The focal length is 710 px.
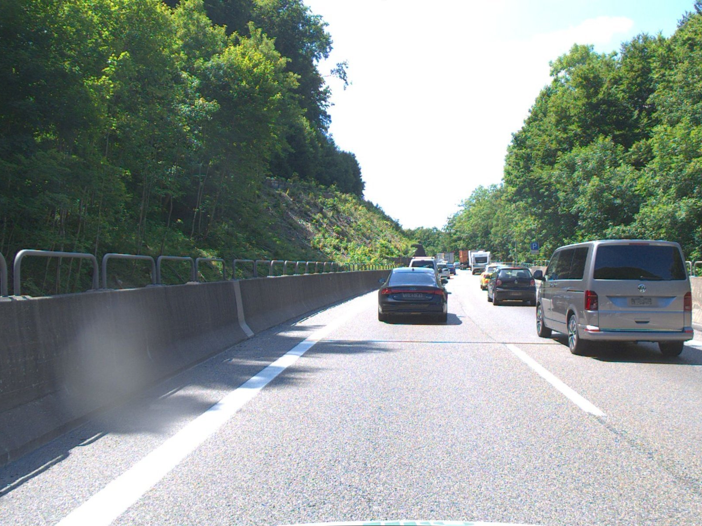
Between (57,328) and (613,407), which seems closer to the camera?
(57,328)

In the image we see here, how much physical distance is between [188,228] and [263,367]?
5175 centimetres

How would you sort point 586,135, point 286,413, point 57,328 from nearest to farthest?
point 57,328 < point 286,413 < point 586,135

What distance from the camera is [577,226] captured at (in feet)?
176

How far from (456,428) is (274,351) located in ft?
20.4

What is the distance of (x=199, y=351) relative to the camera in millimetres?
10872

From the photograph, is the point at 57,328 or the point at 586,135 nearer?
the point at 57,328

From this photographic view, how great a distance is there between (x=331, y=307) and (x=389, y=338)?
10479 millimetres

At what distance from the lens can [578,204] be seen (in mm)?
49896

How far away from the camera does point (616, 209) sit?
168 feet

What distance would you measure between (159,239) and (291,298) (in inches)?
1235

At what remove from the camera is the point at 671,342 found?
11044 millimetres

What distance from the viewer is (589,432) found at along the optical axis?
6429 mm

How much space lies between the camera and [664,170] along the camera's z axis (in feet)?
113

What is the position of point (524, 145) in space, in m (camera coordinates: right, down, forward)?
(16.94, -11.00, 68.65)

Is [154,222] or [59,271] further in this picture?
[154,222]

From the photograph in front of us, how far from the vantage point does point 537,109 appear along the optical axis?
6777 cm

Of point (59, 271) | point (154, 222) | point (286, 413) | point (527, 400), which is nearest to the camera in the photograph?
point (286, 413)

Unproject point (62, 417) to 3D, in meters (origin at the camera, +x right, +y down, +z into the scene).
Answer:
(-2.54, 1.30, 6.36)

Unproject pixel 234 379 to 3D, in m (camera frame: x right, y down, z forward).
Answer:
(-1.52, 1.45, 9.34)

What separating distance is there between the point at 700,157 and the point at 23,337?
29.2 m

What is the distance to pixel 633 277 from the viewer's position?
11.2m

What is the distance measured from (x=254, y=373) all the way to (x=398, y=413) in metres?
3.17
